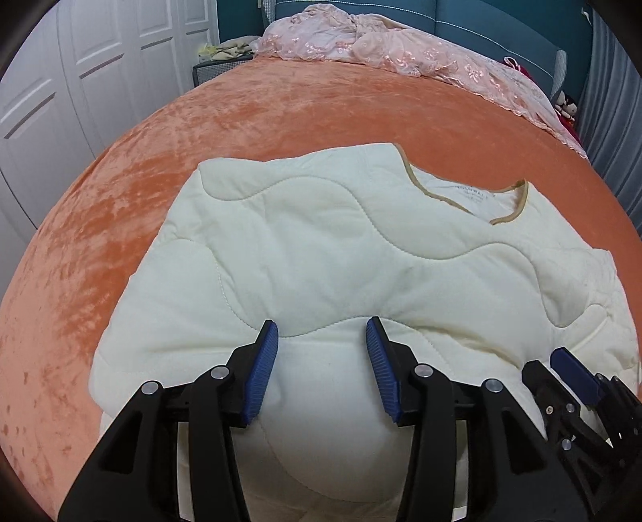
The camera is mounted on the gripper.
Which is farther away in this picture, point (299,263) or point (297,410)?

point (299,263)

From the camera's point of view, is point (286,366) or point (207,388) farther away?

point (286,366)

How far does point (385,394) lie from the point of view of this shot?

0.078 m

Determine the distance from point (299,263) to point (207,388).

0.080 m

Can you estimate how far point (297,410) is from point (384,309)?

0.066 m

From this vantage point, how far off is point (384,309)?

0.123 m

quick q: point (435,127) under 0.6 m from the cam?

yes

